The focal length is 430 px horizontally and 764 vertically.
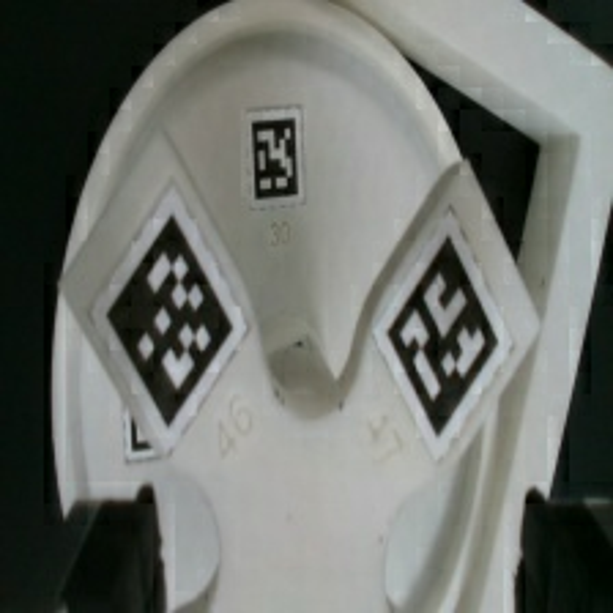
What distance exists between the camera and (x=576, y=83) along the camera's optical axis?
18.9cm

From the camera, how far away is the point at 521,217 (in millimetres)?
217

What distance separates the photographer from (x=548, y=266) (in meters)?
0.20

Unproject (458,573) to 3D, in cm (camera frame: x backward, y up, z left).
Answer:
(-21.2, -7.5, -7.2)

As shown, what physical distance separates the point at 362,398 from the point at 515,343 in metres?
0.04

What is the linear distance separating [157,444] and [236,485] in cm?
1.9

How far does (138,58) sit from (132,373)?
0.13 meters

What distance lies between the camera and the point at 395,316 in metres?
0.10

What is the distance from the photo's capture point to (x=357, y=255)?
0.682 feet

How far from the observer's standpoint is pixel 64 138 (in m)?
0.20

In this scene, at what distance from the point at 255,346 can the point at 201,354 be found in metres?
0.01

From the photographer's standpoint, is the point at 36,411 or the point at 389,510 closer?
the point at 389,510

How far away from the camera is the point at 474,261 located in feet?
0.34

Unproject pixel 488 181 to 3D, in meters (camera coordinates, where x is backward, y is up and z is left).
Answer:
(-0.215, 0.033, -0.088)

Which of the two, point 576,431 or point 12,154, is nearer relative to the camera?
point 12,154

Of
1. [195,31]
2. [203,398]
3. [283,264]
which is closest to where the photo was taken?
[203,398]

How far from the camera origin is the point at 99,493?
202mm

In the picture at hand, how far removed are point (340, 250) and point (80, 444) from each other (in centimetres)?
12.9

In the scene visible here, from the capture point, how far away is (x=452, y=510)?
21.7 cm

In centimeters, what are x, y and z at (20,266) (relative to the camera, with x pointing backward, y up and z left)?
(-19.8, 0.9, 13.3)

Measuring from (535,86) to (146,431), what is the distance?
17.5cm

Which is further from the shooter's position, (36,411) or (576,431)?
(576,431)

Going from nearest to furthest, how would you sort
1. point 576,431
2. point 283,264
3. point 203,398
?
point 203,398 → point 283,264 → point 576,431
